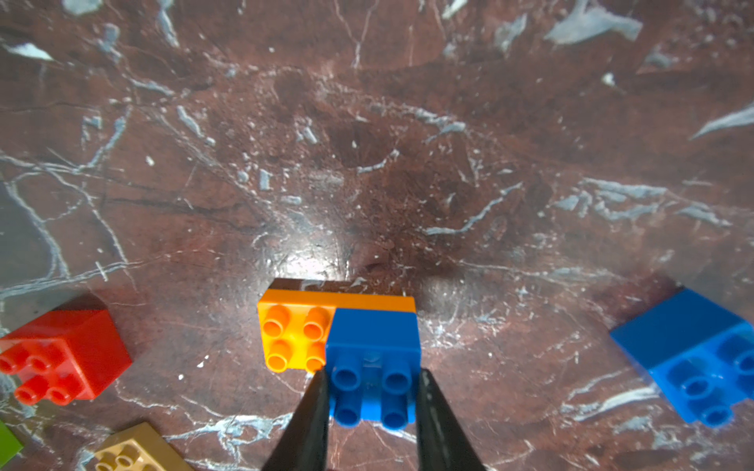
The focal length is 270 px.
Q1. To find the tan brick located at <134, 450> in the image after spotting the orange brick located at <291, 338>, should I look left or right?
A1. left

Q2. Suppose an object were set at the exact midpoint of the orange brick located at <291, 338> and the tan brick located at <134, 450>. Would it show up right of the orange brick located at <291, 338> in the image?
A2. no

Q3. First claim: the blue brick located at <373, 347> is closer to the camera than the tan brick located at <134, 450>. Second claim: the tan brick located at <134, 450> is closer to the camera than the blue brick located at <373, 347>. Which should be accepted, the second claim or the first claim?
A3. the first claim

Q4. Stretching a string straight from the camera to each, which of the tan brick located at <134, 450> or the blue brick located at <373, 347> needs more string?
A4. the tan brick

